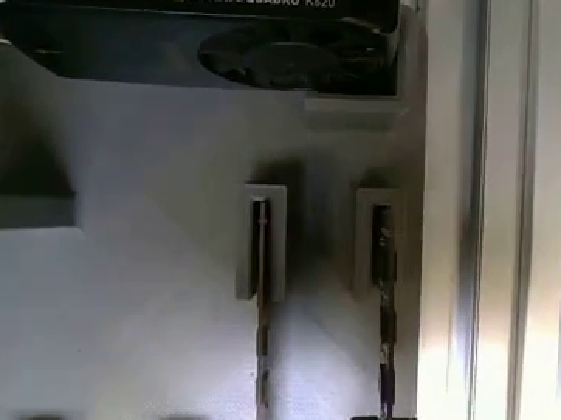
Camera-to-flat grey plastic tray at (126, 254) range in mm? Digits only.
208
depth from camera for the long black card at (197, 16)
I need it in mm. Digits only.
135
Is the surface at (81, 155) more than 500 mm from where the picture was taken?
No.
